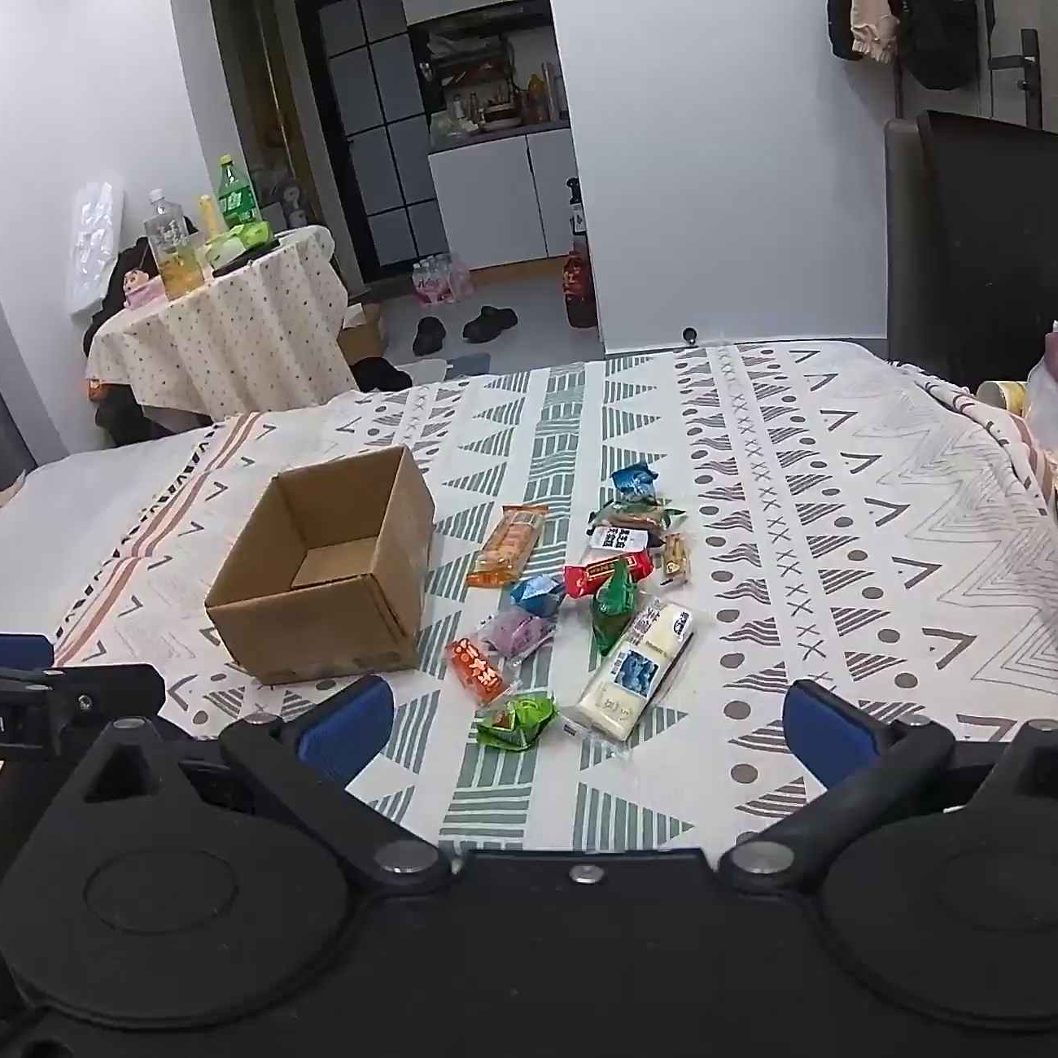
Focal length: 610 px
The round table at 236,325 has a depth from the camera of 97 cm.
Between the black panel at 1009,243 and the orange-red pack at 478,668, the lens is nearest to the orange-red pack.
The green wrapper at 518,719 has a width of 4 cm.
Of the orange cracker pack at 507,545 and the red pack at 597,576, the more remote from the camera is the orange cracker pack.
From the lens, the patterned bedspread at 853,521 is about 52 cm away.
